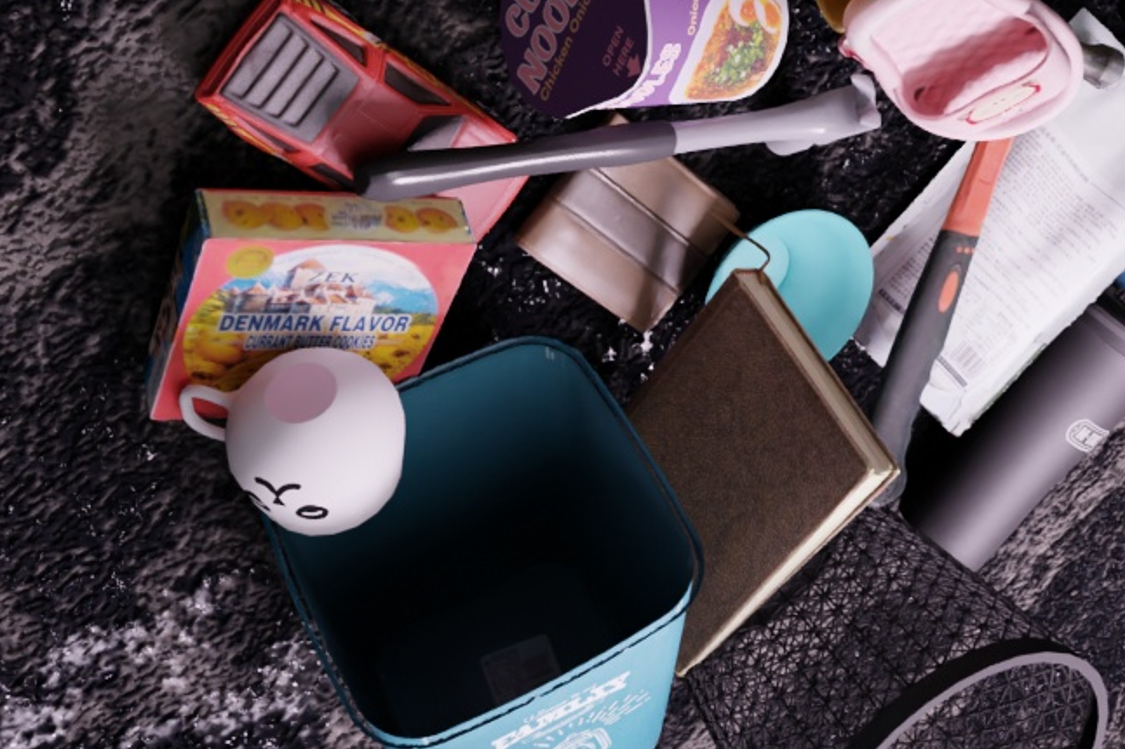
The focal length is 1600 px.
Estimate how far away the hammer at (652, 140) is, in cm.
86.6
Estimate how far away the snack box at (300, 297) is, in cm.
84.8
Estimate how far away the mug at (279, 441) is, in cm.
82.0
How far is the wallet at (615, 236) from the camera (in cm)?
95.7
